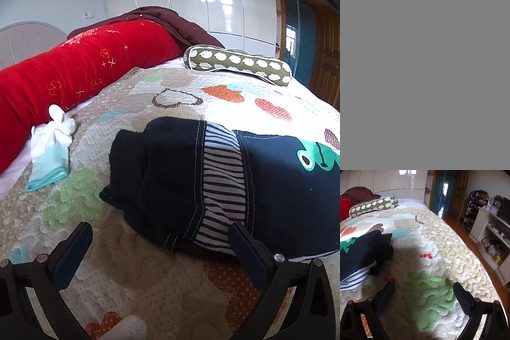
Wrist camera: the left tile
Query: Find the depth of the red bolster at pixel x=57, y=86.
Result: Approximately 25.2 centimeters.
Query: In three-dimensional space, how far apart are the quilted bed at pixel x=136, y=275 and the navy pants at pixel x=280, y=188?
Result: Roughly 14.4 centimeters in a straight line.
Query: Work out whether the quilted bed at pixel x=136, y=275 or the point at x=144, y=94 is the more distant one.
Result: The point at x=144, y=94 is the more distant one.
